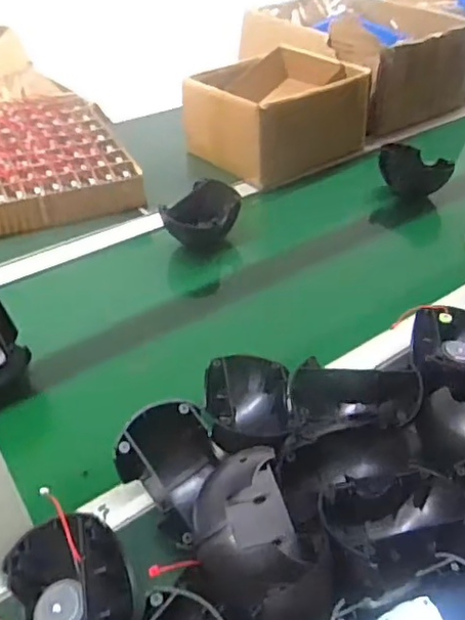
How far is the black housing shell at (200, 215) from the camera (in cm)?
94.7
